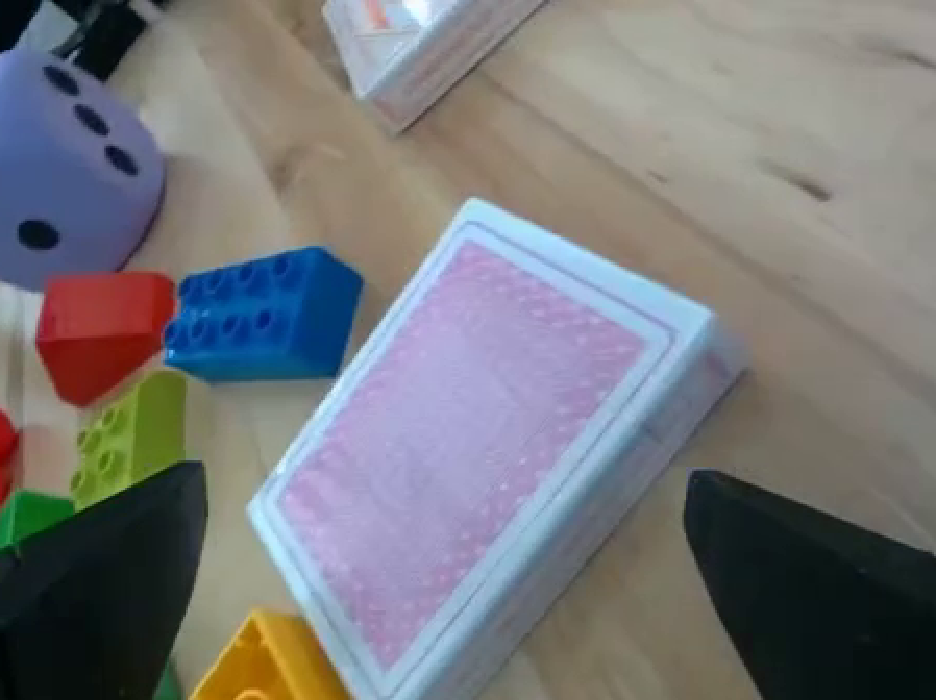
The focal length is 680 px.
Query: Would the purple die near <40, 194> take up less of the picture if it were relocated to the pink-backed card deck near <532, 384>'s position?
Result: no
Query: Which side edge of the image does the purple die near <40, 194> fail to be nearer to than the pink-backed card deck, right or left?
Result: right
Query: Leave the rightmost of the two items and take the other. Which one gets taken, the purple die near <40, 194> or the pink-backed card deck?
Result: the purple die
